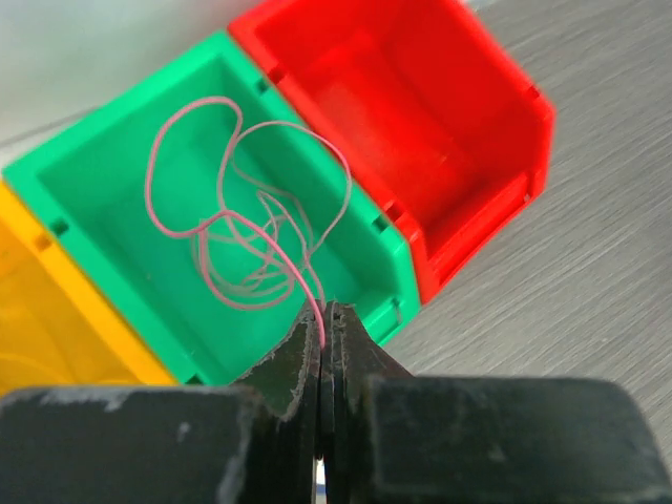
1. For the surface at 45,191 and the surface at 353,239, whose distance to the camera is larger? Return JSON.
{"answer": "surface at 353,239"}
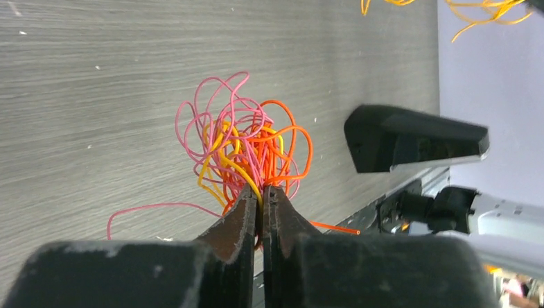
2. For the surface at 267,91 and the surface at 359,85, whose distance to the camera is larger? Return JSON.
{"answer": "surface at 359,85"}
